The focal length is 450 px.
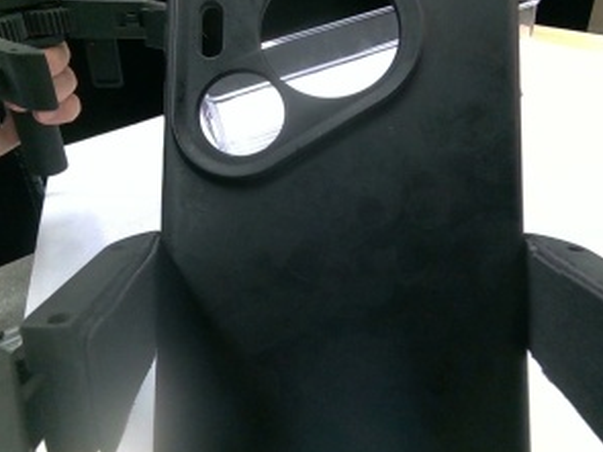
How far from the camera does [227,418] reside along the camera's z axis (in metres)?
0.08

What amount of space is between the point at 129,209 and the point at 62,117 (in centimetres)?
8.5

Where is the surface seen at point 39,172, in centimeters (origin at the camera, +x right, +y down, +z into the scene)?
(-17.0, -3.5, 28.6)

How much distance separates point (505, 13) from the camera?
0.08m

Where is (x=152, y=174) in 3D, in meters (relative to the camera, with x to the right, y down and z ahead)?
(-0.125, -0.043, 0.373)

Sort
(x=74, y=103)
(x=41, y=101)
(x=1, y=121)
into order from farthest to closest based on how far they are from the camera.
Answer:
(x=74, y=103) > (x=1, y=121) > (x=41, y=101)

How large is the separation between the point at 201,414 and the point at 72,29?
0.24m

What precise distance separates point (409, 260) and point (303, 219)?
20 mm

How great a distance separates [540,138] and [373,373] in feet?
0.94

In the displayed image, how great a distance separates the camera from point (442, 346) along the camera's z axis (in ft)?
0.26

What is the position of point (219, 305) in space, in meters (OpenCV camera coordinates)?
(-0.014, 0.014, 0.077)

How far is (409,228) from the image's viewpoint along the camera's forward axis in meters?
0.08

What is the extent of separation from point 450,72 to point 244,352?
6.2cm

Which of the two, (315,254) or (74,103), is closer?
(315,254)

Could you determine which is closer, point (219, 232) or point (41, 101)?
point (219, 232)

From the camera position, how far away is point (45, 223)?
33.5 cm

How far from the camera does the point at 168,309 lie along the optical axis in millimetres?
78

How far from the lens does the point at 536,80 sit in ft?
1.24

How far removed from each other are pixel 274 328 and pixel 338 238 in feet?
0.06

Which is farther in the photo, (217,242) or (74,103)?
(74,103)

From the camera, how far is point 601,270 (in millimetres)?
74

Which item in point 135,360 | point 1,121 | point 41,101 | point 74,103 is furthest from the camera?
point 74,103

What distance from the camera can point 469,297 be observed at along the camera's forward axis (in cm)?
7.9
